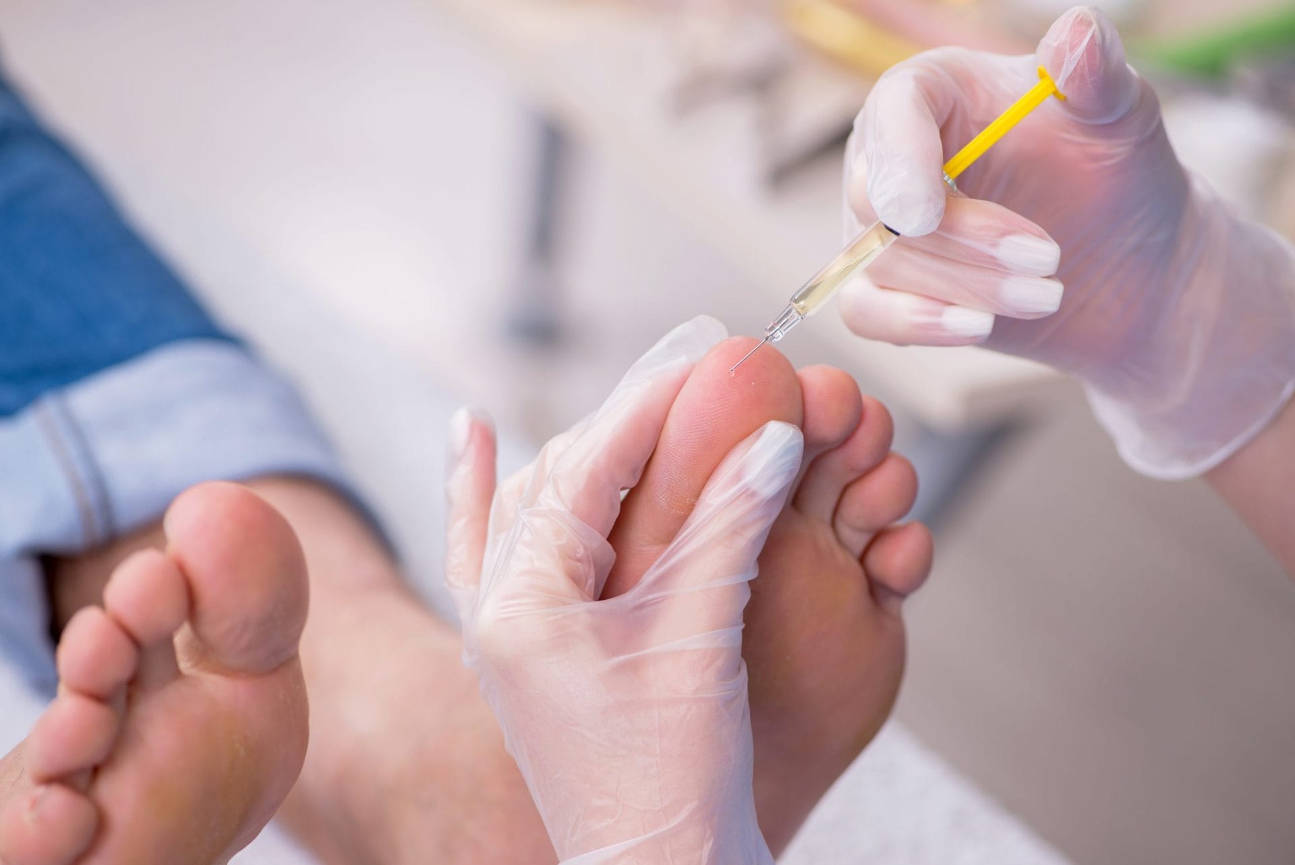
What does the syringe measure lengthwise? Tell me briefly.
The real-world length of the syringe comes to approximately 11.0 cm.

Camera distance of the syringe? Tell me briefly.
In this image, the depth of the syringe is roughly 43.5 cm.

